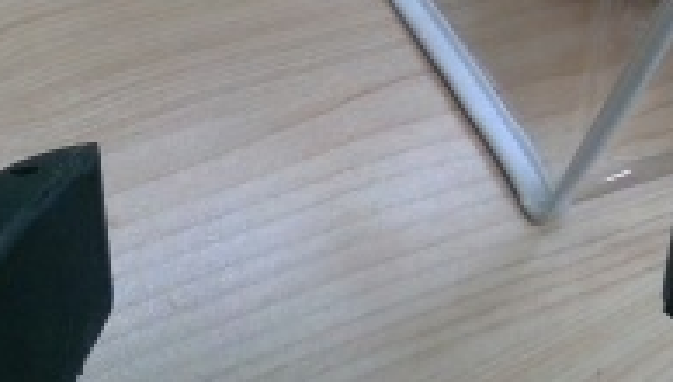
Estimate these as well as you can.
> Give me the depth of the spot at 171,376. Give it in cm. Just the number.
17.1
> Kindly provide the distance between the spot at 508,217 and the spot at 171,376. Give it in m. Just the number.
0.100
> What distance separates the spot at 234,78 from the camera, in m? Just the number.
0.217
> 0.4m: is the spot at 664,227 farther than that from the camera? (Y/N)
N
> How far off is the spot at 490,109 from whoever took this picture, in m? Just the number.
0.225
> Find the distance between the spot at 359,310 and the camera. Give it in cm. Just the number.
18.8
